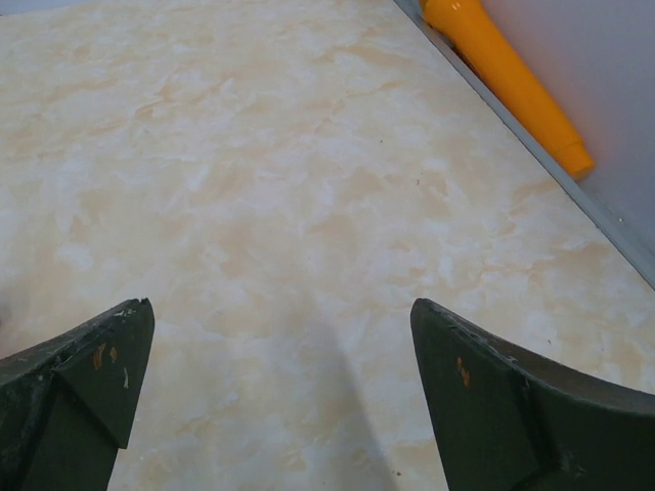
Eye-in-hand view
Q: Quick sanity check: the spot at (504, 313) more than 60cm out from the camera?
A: no
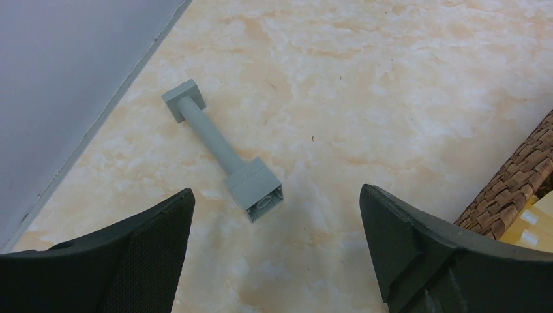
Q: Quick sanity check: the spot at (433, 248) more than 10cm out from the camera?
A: no
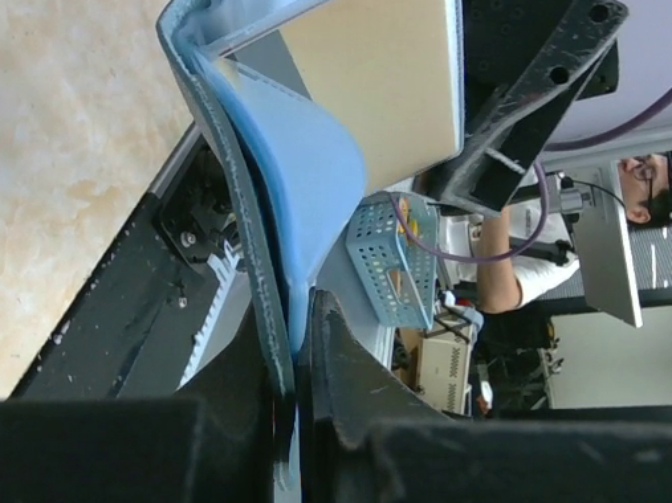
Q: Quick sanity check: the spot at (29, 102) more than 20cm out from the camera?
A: yes
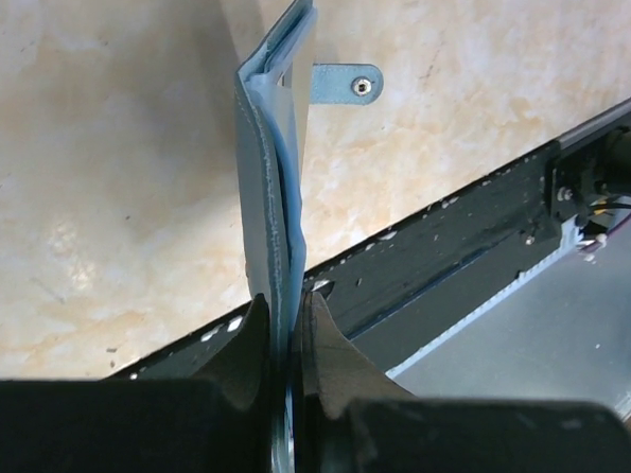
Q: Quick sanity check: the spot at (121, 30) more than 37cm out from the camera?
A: no
